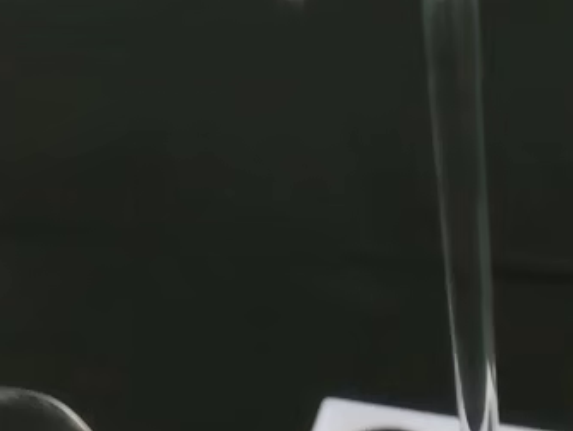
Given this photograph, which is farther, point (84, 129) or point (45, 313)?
point (84, 129)

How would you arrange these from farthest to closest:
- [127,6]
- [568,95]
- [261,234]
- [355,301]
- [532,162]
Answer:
[127,6]
[568,95]
[532,162]
[261,234]
[355,301]

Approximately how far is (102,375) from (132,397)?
2.0cm

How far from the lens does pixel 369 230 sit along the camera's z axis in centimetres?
51.5

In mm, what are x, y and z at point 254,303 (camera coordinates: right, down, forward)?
(-14, 40, 475)

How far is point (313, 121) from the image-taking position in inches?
23.99

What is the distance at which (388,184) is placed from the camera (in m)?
0.549

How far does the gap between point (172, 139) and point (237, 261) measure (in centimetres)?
12.5

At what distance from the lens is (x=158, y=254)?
0.510m

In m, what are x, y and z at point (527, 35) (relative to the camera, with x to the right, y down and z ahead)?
(0.157, -0.117, 0.683)

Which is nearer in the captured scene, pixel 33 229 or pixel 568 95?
pixel 33 229

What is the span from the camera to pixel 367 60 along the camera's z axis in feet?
2.186

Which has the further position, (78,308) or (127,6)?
(127,6)

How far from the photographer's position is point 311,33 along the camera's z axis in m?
0.704

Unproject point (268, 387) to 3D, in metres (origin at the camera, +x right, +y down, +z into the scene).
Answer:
(-0.008, 0.071, 0.429)

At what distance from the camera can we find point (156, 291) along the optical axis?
0.486 meters

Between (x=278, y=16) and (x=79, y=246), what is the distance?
276 mm

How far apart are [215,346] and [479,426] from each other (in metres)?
0.262

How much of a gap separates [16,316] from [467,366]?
325 millimetres

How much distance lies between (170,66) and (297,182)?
162 millimetres

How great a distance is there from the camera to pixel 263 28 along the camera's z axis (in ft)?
2.347

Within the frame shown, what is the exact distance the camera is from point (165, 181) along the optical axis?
0.565m

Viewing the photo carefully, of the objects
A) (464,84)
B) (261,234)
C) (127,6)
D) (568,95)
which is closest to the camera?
(464,84)
